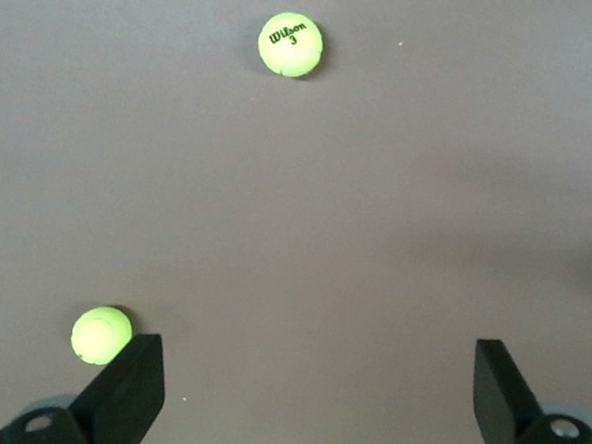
> To point the jaws dead-on at the tennis ball at x=289, y=40, how much should they move horizontally and vertically in the gripper's own frame? Answer in a sentence.
In the wrist camera view, aligning the jaws with the tennis ball at x=289, y=40 takes a move of 2.3 in to the left and 6.4 in up.
> After a 7 in push forward along its pointing axis, is the end effector still shy of the tennis ball at x=289, y=40? Answer yes or no.
yes
